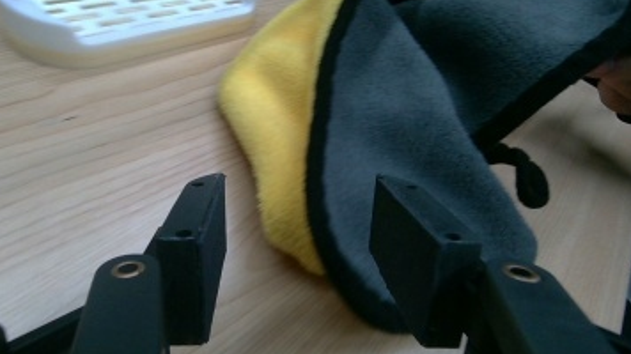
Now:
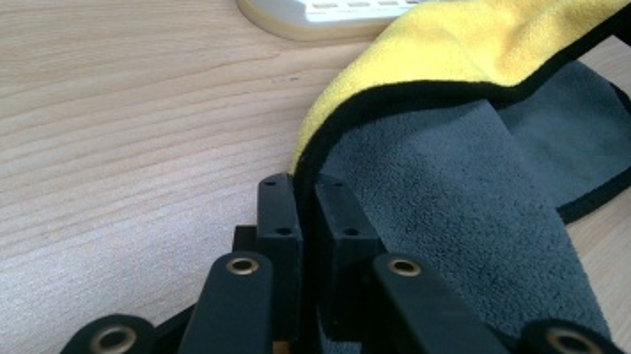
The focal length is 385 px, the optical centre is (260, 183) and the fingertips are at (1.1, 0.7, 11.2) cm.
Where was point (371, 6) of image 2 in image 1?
[179, 13]
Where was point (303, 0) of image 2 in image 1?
[75, 22]
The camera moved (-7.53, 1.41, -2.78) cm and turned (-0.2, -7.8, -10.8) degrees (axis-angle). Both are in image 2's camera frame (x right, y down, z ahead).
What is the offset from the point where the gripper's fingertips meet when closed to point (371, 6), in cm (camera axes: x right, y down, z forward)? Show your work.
Match in image 1: (179, 13)
Lens distortion: small
Without the rotation = (179, 13) rotated by (0.2, 7.8, 10.8) degrees = (265, 7)
Parallax in x = 265 - 371 = -106 px
Pixels from centre = 265 - 260 = 5 px
Depth = (focal length × move right - pixels from centre × move ahead) / parallax = (385 × (-7.53) - 5 × (-2.78)) / (-106) = (-2899.05 - (-13.9)) / (-106) = -2885.15 / (-106) = 27.2 cm
Right of the camera ≈ 7.9 cm
Down from the camera ≈ -12.7 cm
From the fingertips = (right, down, depth) - fingertips = (7.9, -12.7, 27.2) - (1.1, 0.7, 11.2) = (6.8, -13.4, 16.0) cm
Is that point where the fingertips would close? no
